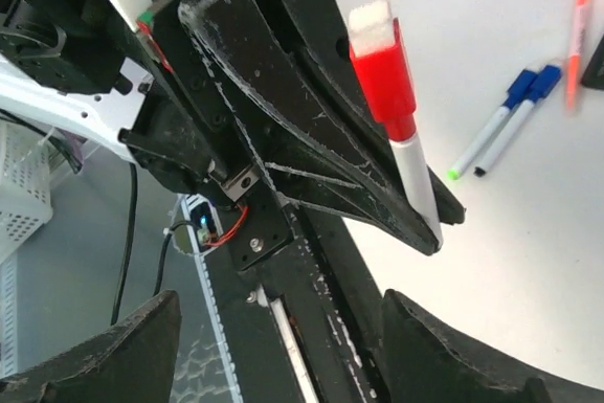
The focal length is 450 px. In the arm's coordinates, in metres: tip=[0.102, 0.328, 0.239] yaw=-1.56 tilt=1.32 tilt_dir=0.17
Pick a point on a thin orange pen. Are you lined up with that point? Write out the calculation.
Thin orange pen: at (577, 32)
Spot straight below the gripper: (456, 368)
Error right in the image ≈ 0.132 m
Error up in the image ≈ 0.254 m
Image right, in the arm's axes = (cos(yaw), sin(yaw)) = (cos(-1.56), sin(-1.56)) = (0.011, -1.000)
Image up, in the arm's axes = (-sin(yaw), cos(yaw)) = (1.000, 0.011)
Move = error right × image right + error up × image up = 0.132 × (0.011, -1.000) + 0.254 × (1.000, 0.011) = (0.255, -0.129) m
Goal = tip + move = (0.102, 0.328) + (0.255, -0.129) = (0.357, 0.199) m
Length of the move = √(0.255² + (-0.129)²) = 0.286 m
Lined up (within 0.02 m)? 0.286 ≥ 0.02, so no
